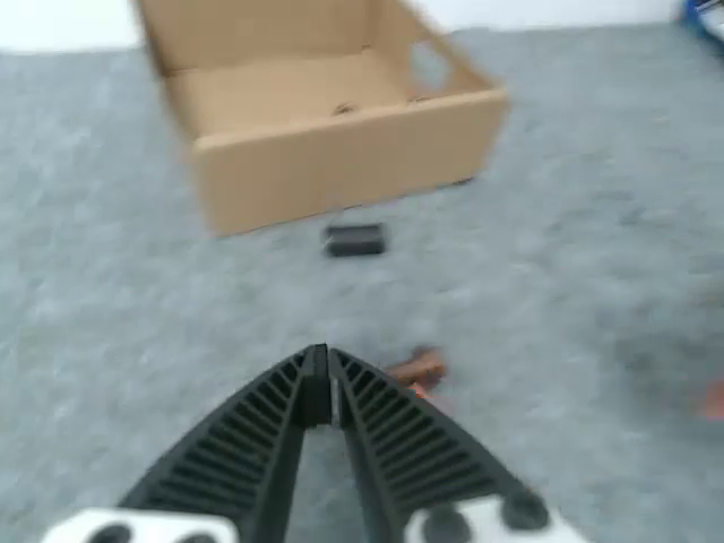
**depth from camera for the point at 470,410**
8.5 inches

**what is distance of the point at 201,481 to the camera**
3.3 inches

**Depth of the point at 698,459 from the viewer?**
9.1 inches

**closer to camera: the point at 585,442 or the point at 146,346?**
the point at 146,346

**What's the distance to the point at 438,371 from the camera position?**
8.1 inches

